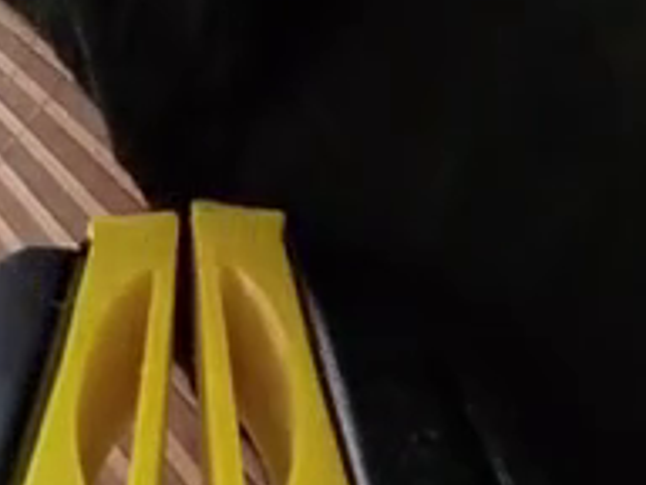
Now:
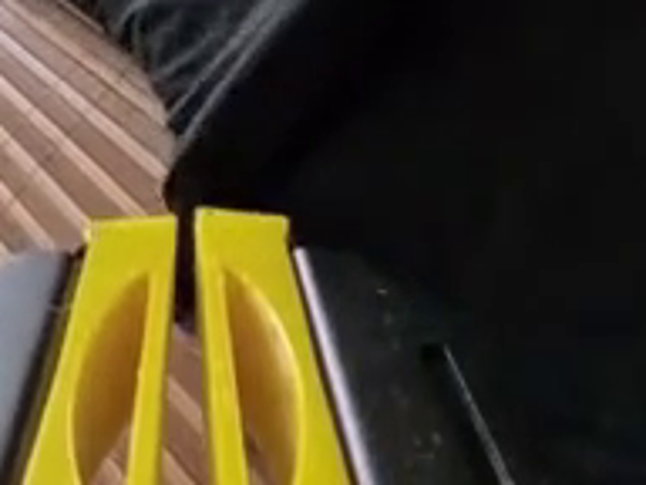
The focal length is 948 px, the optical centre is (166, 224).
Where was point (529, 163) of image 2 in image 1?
[431, 139]
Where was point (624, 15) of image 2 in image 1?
out of view
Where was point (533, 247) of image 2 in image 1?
[438, 235]
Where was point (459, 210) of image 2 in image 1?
[363, 194]
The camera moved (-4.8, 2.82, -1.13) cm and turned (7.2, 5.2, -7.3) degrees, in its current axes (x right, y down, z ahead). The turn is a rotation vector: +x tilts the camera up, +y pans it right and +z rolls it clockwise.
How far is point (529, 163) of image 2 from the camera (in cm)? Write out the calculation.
In image 1: (431, 139)
Lens distortion: too large to triangulate
Depth by eye ≈ 21.9 cm
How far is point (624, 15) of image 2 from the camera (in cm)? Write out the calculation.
In image 1: out of view, so can't triangulate
Depth by eye ≈ 21.8 cm
